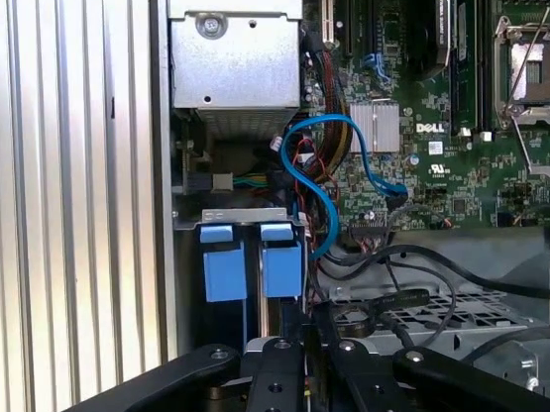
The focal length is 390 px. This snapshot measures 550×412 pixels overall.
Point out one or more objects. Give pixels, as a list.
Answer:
- blue wire (331, 217)

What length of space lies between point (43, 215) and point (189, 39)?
9.34 inches

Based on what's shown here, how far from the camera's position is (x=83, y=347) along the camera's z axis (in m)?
0.347

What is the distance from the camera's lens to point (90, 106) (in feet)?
1.116

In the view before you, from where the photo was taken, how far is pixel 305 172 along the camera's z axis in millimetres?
290

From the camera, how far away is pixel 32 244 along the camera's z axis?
0.338m

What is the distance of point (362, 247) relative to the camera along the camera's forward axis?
347 millimetres

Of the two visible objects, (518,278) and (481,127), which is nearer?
(518,278)

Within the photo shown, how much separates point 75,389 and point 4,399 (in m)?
0.059

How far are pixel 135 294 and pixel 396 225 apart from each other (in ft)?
0.798

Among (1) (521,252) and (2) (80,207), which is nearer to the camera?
(2) (80,207)

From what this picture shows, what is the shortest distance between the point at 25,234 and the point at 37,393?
0.141 meters

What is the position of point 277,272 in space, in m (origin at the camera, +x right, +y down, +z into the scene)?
(0.002, 0.035, 0.207)

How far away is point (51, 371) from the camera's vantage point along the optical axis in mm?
344

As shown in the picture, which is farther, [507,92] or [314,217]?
[507,92]

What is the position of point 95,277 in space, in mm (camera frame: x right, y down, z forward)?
(-159, 64, 346)

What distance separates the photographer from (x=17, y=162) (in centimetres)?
33.3

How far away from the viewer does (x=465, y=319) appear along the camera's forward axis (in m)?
0.303
